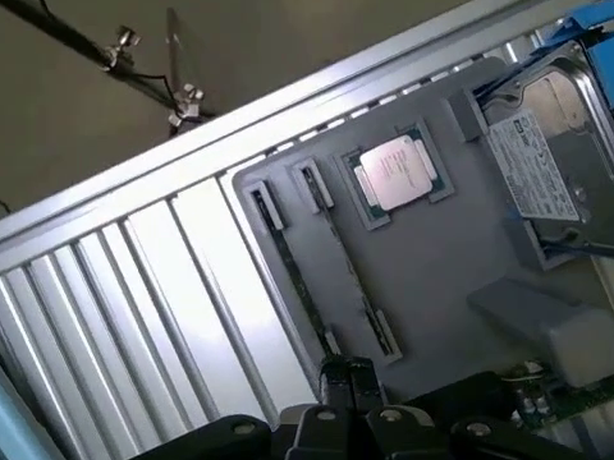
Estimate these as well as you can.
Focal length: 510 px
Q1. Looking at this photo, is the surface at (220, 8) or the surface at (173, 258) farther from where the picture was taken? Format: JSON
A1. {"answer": "surface at (220, 8)"}

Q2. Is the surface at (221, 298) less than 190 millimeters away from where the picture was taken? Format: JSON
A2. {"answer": false}

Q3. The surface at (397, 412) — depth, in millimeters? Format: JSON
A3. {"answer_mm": 113}

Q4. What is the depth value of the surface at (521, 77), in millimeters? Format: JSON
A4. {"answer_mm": 253}

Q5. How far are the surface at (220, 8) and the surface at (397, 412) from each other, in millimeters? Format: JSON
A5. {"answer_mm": 1234}

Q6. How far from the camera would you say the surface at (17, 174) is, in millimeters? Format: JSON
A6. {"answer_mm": 1216}

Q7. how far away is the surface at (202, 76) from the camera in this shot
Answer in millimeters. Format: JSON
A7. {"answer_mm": 1181}

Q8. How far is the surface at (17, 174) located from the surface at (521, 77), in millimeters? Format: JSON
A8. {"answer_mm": 1265}

